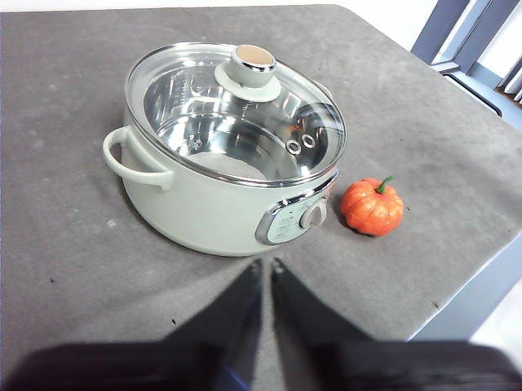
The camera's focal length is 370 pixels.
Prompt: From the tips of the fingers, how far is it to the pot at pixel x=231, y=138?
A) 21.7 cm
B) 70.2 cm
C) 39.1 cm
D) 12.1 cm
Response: C

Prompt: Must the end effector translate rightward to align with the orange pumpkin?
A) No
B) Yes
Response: B

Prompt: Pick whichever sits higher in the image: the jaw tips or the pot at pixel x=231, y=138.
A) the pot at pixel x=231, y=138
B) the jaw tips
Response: A

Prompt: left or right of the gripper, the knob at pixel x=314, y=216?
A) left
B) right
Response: B

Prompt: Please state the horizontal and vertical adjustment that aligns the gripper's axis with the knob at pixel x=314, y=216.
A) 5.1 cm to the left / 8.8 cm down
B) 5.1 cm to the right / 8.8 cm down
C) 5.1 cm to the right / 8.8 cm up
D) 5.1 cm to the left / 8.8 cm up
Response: B

